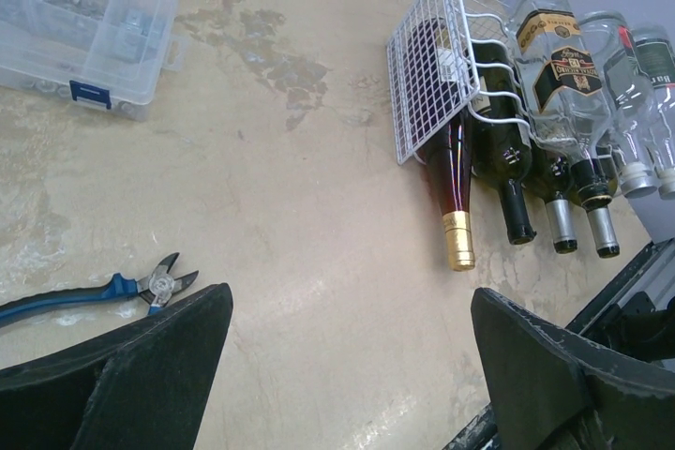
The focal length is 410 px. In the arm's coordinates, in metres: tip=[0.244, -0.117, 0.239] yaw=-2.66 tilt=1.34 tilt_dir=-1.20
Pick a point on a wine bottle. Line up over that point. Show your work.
Wine bottle: pixel (443, 152)
Going straight down, the gripper lands at: (237, 370)
Gap right in the picture ≈ 0.186 m
Gap up in the picture ≈ 0.246 m
Picture right, in the arm's axes = (cos(yaw), sin(yaw)) = (cos(-2.66), sin(-2.66)) = (-0.886, -0.463)
Picture up, in the arm's axes = (-sin(yaw), cos(yaw)) = (0.463, -0.886)
Move = gap right × picture right + gap up × picture up = 0.186 × (-0.886, -0.463) + 0.246 × (0.463, -0.886) = (-0.051, -0.304) m
Target = tip + move = (0.244, -0.117) + (-0.051, -0.304) = (0.193, -0.421) m
Length of the move = √((-0.051)² + (-0.304)²) = 0.308 m
Lined up before moving (within 0.02 m)? 0.308 ≥ 0.02, so no
